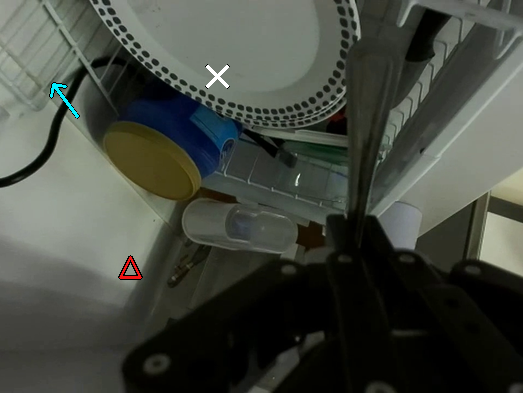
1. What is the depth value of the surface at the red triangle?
92.9 centimeters
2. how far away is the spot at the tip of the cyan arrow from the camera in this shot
49.7 centimeters
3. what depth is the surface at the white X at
43.4 centimeters
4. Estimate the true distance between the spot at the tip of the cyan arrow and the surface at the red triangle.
52.7 centimeters
